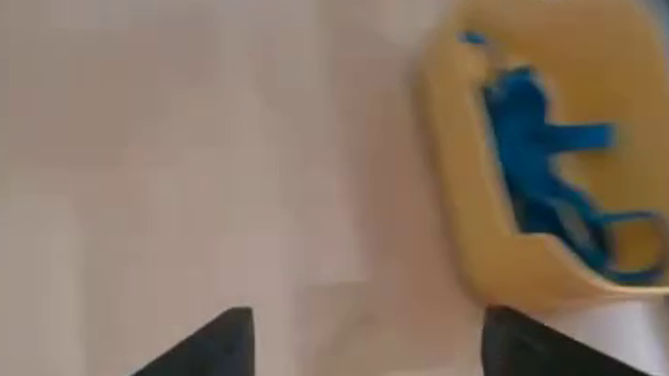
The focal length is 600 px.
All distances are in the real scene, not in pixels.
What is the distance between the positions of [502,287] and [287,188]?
12.3cm

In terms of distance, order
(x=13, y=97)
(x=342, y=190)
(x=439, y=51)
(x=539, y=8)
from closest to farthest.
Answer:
1. (x=13, y=97)
2. (x=342, y=190)
3. (x=439, y=51)
4. (x=539, y=8)

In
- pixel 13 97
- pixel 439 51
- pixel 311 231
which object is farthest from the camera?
pixel 439 51

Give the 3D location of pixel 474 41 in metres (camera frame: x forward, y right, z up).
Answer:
(0.375, 0.084, 0.087)

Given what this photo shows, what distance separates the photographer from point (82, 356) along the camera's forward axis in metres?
0.23

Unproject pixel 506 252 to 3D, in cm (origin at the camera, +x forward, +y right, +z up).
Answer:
(30.3, 8.5, -3.2)

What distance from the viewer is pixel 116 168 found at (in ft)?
0.90

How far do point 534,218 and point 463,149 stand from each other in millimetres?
65

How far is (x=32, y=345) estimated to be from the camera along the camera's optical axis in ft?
0.74

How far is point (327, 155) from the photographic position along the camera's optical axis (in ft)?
1.09

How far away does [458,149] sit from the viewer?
34.3cm

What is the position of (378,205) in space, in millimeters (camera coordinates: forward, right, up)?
(335, 24, -10)

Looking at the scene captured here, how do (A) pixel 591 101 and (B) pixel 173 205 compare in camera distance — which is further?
(A) pixel 591 101

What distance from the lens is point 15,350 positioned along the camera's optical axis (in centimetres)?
22.1

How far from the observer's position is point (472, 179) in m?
0.33

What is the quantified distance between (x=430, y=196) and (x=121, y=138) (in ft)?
0.57

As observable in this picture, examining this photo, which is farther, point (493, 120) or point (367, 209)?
point (493, 120)

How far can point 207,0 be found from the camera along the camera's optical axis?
341 millimetres

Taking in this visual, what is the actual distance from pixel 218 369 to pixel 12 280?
0.19 metres

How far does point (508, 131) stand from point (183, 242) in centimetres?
20.7

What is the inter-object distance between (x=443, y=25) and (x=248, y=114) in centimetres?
12.7

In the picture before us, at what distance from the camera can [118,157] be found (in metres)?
0.28

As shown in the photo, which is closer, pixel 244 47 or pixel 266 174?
pixel 266 174
